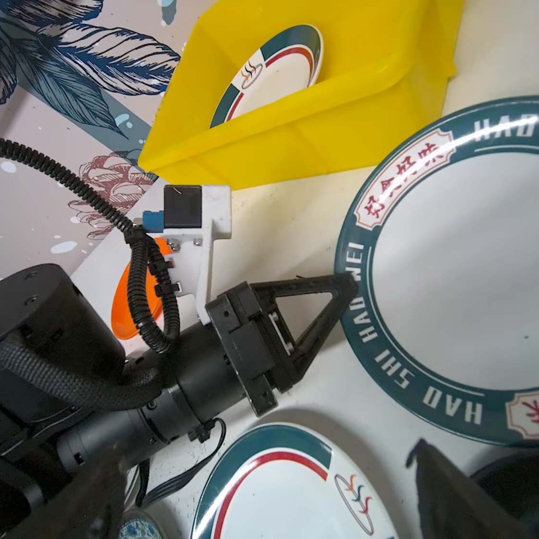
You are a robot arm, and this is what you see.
Operator: In the wrist view, how should the gripper be shifted to sit in line with the yellow plastic bin at (x=335, y=127)?
Robot: 5.1 cm right, 7.2 cm up
Operator: At what distance from the camera does the white dark-rimmed plate at (x=290, y=507) appear?
Robot: 23.6 cm
Operator: To grab the white dark-rimmed plate at (x=290, y=507), do I steer left or right?
Robot: Right
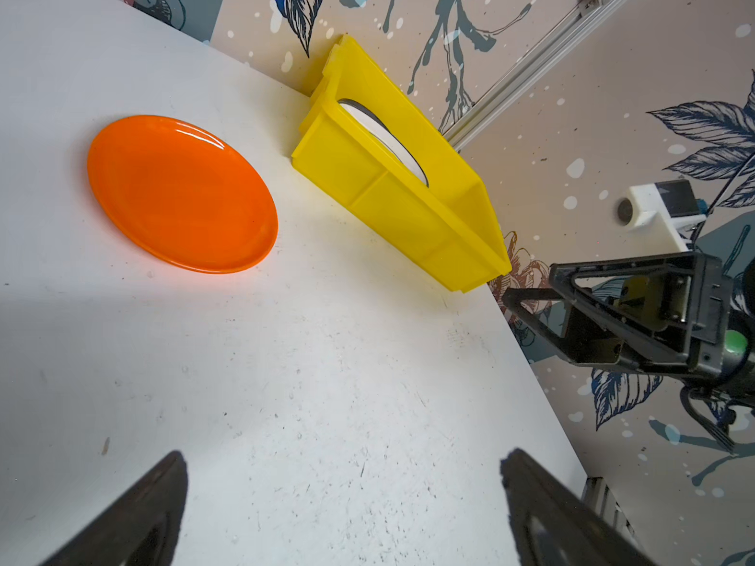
Operator: In the wrist view, how should the gripper be shifted to sit in line with the orange plate at (x=181, y=192)?
Robot: 14.1 cm left, 2.5 cm up
Operator: At what distance from the camera does the orange plate at (x=181, y=192) appear?
Robot: 28.1 cm
Operator: To grab the yellow plastic bin at (x=437, y=222), do I steer left or right?
Robot: Right
